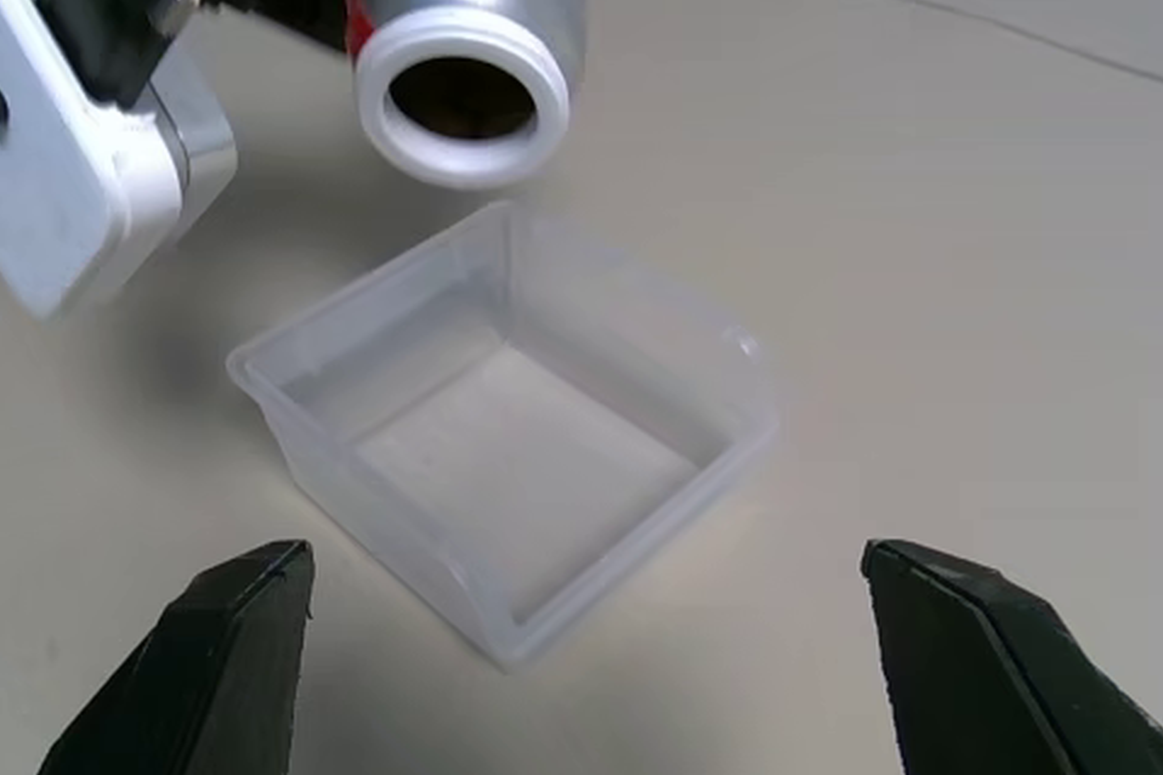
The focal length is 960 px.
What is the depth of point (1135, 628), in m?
0.234
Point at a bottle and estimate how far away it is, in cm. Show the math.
Location: (467, 37)
Edge pixels: (353, 63), (581, 63)
Size in the image = 581 − 353 = 228 px
Physical size ≈ 5.2 cm
Depth = focal length × physical size / size in the image = 960 × 5.2 / 228 = 21.9 cm
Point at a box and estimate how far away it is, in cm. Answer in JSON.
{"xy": [506, 423], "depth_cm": 29.4}
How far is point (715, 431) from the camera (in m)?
0.279
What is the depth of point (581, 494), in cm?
27.5
